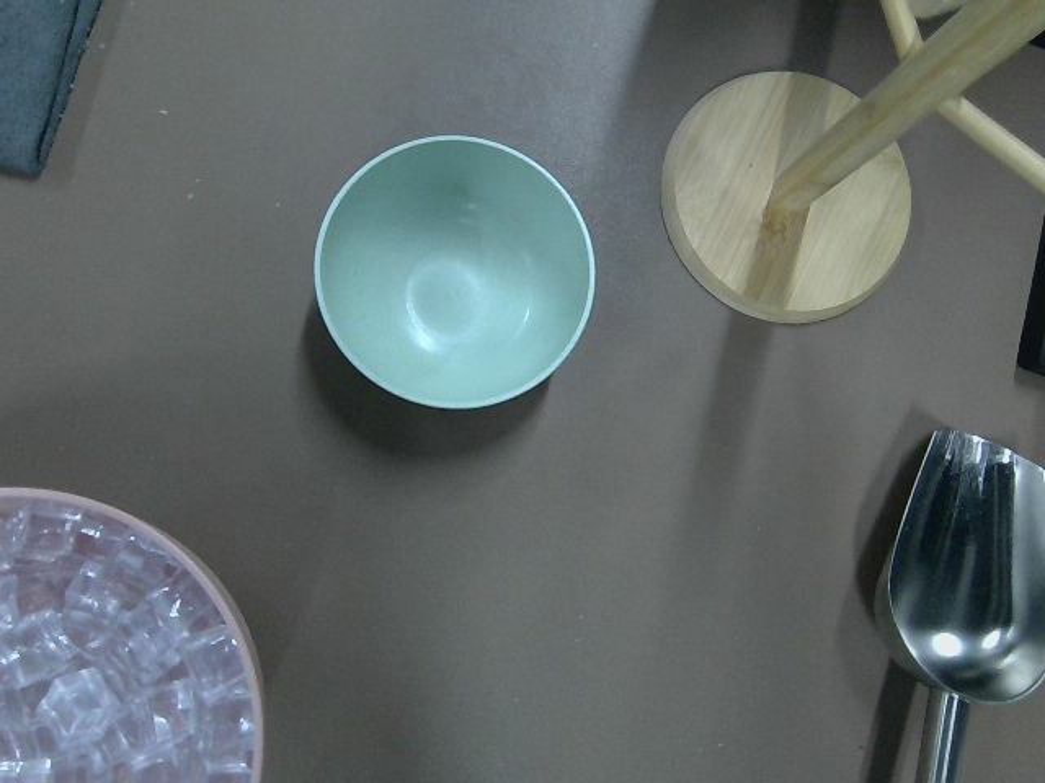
Which way does the ice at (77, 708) travel if it's shoved outward, away from the photo's middle, left or right?
a) right
b) left
=> b)
Is more or less of the ice found on the photo's right half than on its left half?
a) less
b) more
=> a)
